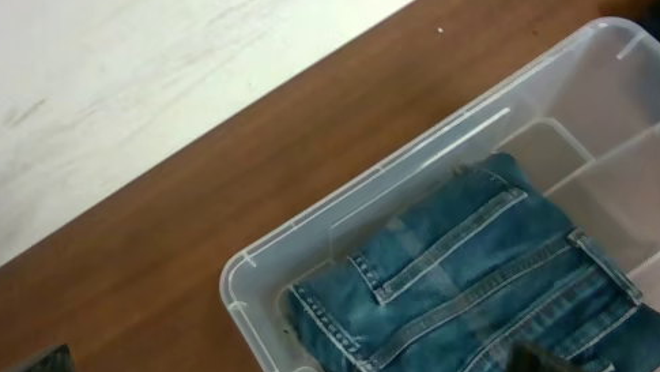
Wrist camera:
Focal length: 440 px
<question>Please report the distance between the lens and the spot at (558,345). (Unit: meters)</question>
<answer>approximately 0.327 m</answer>
<question>need distance the spot at (558,345) to the spot at (38,315)
(Unit: meters)</question>
<answer>approximately 0.510 m</answer>
<question>Less than 0.76 m between the lens and the spot at (38,315)?</question>
<answer>yes</answer>
<question>Say whether the spot at (342,297) is located less than 0.2 m from the camera that shot this.</question>
<answer>no</answer>
<question>What depth does the camera see the spot at (602,71) at, in meters?</question>
<answer>approximately 0.408 m</answer>
<question>Which is at less depth: the spot at (636,296) or the spot at (455,48)?</question>
<answer>the spot at (636,296)</answer>
<question>Given 0.6 m, is the spot at (176,21) nearer the camera than that?</question>
<answer>yes</answer>
